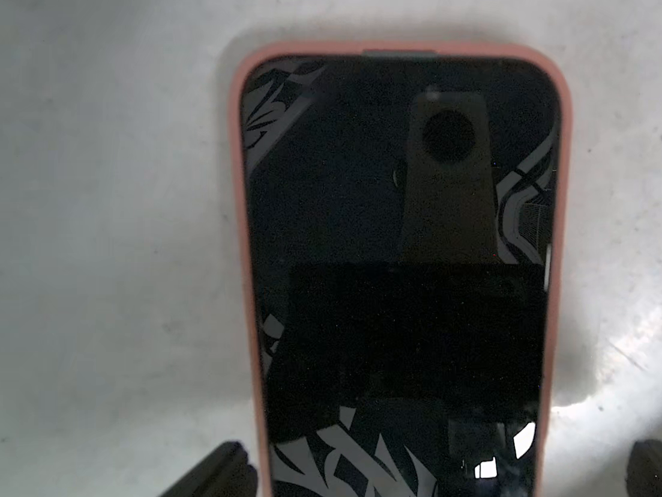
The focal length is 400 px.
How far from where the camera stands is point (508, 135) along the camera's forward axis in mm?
80

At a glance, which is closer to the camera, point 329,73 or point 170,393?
point 329,73

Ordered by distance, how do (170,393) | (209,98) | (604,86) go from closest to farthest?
(604,86) < (209,98) < (170,393)

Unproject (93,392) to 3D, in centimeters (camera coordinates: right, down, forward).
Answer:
(-6.1, 3.6, 12.8)

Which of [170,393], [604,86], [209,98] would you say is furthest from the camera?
[170,393]

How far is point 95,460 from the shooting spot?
0.440 feet

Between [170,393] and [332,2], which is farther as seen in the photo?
[170,393]

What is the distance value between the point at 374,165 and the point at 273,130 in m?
0.022

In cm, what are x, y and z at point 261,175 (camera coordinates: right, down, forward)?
(-1.4, -1.5, 9.5)

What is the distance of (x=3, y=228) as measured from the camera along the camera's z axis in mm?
120

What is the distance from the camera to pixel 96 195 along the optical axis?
0.112m

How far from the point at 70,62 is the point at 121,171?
0.023 m

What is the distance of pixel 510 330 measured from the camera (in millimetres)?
89

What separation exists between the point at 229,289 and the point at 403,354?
0.153 feet

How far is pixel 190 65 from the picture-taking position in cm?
9.9

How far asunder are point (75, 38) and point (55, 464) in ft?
0.352

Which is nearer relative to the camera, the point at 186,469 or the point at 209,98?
the point at 209,98

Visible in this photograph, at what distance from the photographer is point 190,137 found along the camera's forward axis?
0.339ft

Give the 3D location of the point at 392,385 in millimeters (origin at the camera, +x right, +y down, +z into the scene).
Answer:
(16, 31, 99)

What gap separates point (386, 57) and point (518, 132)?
1.24 inches

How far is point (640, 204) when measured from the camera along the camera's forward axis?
8.0cm

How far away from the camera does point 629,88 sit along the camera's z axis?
2.95 inches

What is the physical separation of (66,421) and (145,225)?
6.0cm
